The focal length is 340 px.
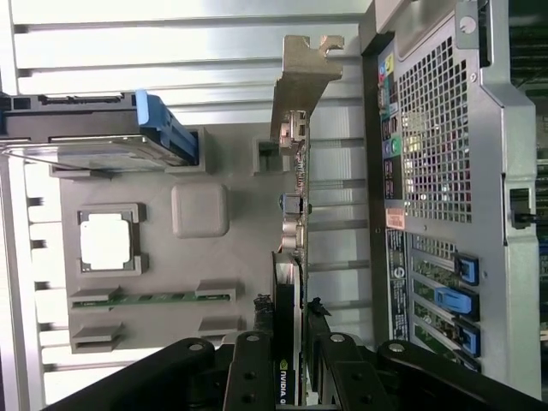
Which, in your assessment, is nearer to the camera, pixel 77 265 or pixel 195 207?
pixel 195 207

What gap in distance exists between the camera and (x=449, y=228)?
0.211m

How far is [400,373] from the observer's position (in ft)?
0.310

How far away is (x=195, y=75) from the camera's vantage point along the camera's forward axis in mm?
319

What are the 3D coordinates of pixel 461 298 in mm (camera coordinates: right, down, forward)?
(109, 52, 194)

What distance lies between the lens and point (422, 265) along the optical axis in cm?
27.1

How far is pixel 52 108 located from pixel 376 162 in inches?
9.88

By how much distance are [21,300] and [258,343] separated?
0.322 meters

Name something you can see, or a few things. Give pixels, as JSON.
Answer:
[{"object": "silvery bracket", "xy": [304, 76]}, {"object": "gpu", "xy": [295, 193]}]

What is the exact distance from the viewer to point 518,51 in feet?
1.018

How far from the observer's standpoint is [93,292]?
0.300 meters

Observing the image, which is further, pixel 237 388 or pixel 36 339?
pixel 36 339

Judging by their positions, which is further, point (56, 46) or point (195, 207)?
point (56, 46)

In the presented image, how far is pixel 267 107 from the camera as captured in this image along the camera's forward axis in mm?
323

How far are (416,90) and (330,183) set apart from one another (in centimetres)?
11.6

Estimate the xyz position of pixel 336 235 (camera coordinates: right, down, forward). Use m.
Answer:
(0.061, 0.026, 0.330)

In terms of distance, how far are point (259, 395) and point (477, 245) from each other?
0.527 ft

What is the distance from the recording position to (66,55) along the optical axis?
1.028ft
